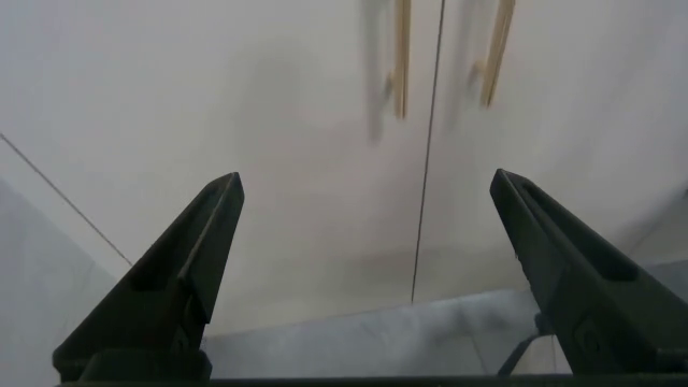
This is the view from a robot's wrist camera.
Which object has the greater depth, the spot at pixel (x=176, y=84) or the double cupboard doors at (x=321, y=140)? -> the double cupboard doors at (x=321, y=140)
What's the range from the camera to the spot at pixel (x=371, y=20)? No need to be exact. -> 0.24 meters
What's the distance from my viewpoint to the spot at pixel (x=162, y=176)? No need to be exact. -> 0.31 meters
